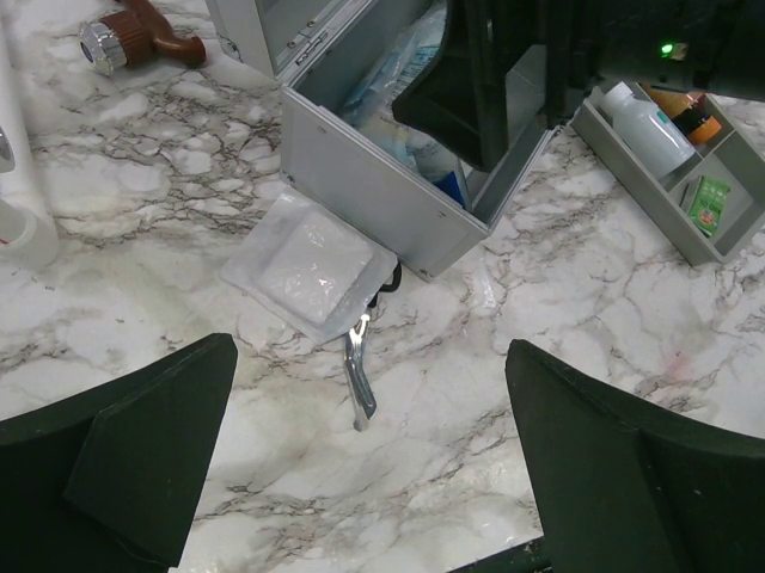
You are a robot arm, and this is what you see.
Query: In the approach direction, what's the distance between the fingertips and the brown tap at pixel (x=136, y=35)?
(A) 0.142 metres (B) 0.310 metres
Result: (B)
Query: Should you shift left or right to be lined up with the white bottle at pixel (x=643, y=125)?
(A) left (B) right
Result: (B)
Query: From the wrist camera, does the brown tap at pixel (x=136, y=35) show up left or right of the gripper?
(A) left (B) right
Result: (A)
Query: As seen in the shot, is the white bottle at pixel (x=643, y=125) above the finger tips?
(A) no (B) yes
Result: (B)
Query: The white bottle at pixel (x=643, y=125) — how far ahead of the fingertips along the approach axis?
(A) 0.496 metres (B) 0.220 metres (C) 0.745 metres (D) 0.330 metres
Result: (D)
